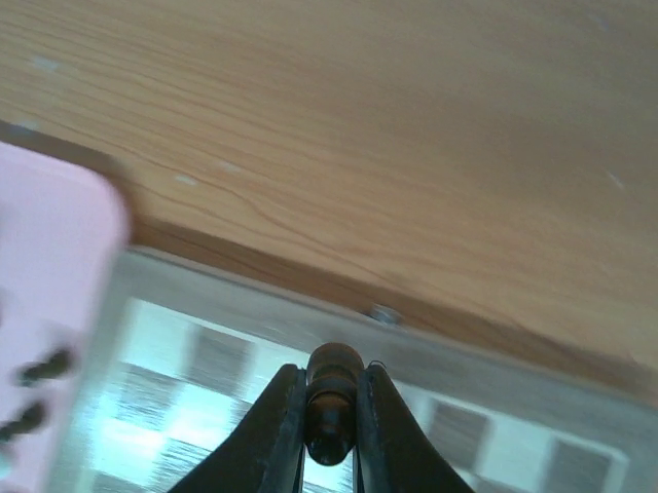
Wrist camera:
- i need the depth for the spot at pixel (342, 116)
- Maybe 22.0cm.
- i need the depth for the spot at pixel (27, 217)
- Maybe 22.7cm.
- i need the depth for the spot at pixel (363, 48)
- Maybe 21.9cm.
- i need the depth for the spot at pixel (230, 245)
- Maybe 22.5cm.
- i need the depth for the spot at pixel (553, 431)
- Maybe 19.4cm.
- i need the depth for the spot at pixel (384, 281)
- Maybe 22.1cm.
